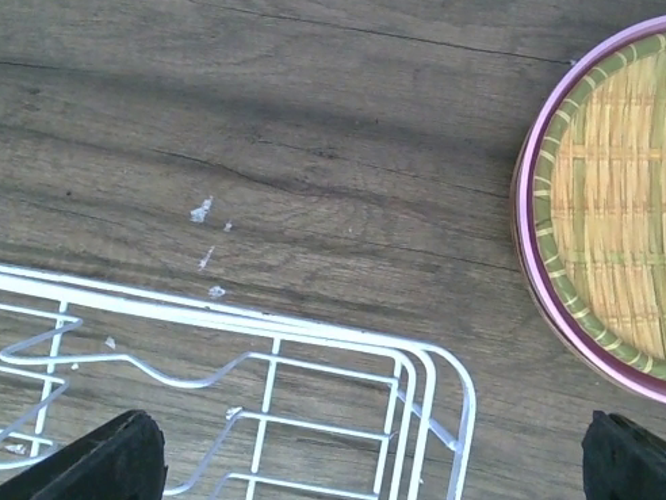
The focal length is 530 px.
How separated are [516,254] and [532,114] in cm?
8.0

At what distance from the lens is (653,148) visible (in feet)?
0.87

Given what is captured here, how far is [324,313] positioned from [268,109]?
4.66 inches

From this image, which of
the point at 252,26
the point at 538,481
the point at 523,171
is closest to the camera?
the point at 523,171

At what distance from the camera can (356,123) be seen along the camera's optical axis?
0.30 m

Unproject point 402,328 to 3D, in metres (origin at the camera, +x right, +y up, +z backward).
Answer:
(0.039, -0.043, -0.289)

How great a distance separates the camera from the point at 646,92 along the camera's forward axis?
10.28 inches

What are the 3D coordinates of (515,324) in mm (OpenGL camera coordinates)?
(101, -41, -287)

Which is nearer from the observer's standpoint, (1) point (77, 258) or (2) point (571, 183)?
(2) point (571, 183)

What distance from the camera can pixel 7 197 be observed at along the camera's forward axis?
0.988 ft

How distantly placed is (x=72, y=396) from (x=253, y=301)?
0.364ft

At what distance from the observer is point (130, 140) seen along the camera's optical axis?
30.1 cm

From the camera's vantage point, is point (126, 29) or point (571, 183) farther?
point (126, 29)

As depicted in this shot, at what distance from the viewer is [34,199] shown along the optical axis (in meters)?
0.30

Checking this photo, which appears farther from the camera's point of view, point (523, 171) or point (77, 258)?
point (77, 258)

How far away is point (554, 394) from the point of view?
0.931 feet

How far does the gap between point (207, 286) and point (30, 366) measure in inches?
4.15

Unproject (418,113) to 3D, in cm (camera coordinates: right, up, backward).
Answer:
(4.9, 7.7, -29.6)

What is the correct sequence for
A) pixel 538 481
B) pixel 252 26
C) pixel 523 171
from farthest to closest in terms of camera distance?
pixel 252 26 → pixel 538 481 → pixel 523 171

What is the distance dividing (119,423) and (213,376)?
0.21m

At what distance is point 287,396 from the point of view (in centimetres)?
28.9

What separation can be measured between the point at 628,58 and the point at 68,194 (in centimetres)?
30.6

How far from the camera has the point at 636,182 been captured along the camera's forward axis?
10.39 inches
